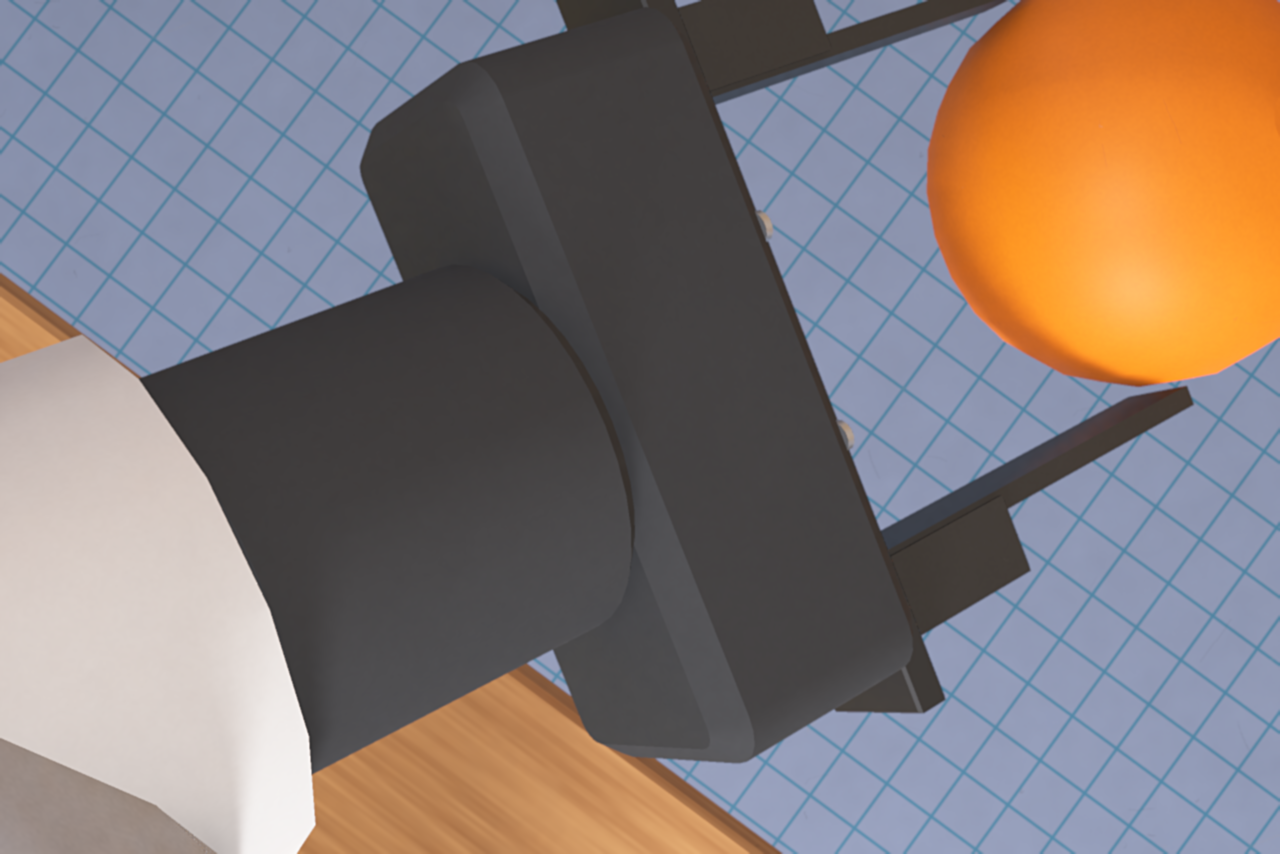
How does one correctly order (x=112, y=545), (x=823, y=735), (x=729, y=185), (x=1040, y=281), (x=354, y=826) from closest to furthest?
1. (x=112, y=545)
2. (x=729, y=185)
3. (x=1040, y=281)
4. (x=354, y=826)
5. (x=823, y=735)

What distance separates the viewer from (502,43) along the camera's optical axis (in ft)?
4.624

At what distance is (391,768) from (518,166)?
26.0 centimetres

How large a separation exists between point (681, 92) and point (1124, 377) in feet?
0.361

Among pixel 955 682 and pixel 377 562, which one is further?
pixel 955 682

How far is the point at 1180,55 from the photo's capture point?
0.961 feet

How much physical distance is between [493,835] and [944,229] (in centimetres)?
22.3

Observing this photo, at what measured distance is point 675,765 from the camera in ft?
4.552

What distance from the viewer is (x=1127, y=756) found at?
4.552 feet

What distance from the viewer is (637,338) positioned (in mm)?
248

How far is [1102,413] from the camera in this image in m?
0.329

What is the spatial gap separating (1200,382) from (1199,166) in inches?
45.75

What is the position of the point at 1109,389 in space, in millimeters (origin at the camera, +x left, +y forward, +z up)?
(-369, 1398, 30)

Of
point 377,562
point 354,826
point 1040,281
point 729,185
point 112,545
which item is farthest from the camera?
point 354,826

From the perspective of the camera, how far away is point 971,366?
1.399m

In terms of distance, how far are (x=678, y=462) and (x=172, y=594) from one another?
0.078 m

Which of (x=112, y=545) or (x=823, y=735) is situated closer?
(x=112, y=545)

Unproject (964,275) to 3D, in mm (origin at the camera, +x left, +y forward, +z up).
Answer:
(-59, 321, 27)

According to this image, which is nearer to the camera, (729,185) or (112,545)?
(112,545)

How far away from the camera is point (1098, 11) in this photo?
0.301 m

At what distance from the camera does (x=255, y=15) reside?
55.53 inches

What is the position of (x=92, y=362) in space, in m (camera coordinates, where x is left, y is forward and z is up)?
(0.066, 0.214, 0.008)

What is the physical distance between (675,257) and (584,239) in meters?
0.015
